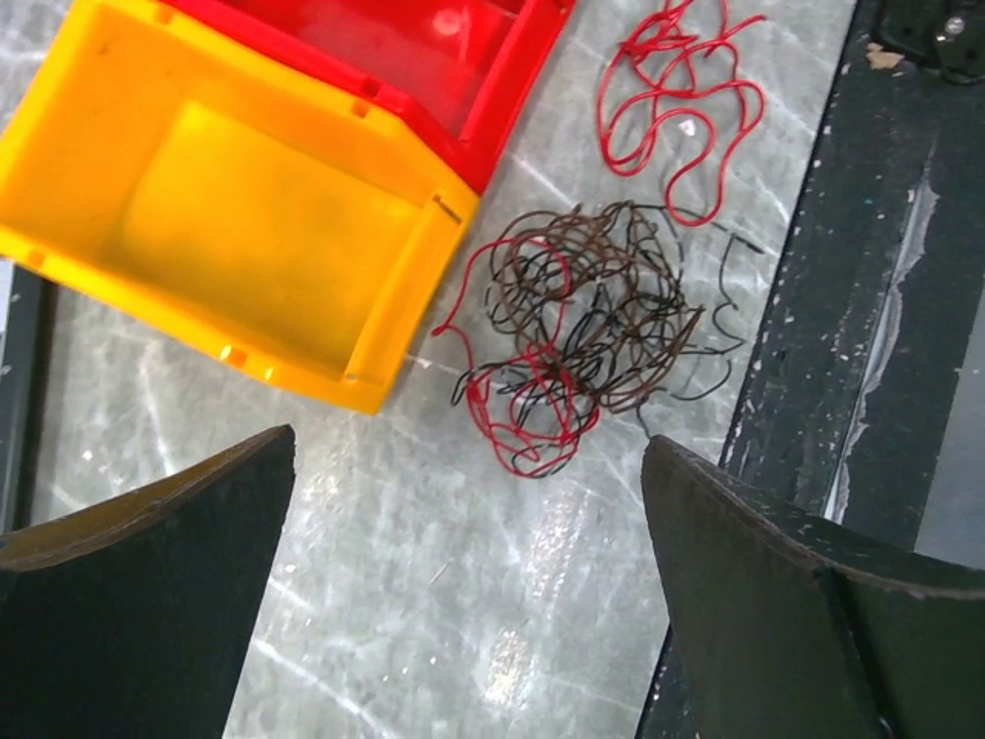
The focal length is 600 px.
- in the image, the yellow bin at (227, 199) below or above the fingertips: above
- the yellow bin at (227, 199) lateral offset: 136 millimeters to the left
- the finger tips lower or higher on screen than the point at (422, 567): higher
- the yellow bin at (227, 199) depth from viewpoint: 317 millimeters
